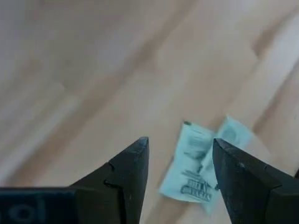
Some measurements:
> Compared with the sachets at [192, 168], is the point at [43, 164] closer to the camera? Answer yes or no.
yes
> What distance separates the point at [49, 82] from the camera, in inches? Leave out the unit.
5.2
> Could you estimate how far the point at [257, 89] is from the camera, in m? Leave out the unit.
0.195
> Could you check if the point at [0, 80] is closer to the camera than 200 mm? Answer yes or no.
yes
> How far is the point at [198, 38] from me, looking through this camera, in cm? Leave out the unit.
16.8
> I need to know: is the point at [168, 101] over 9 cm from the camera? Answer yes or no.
yes
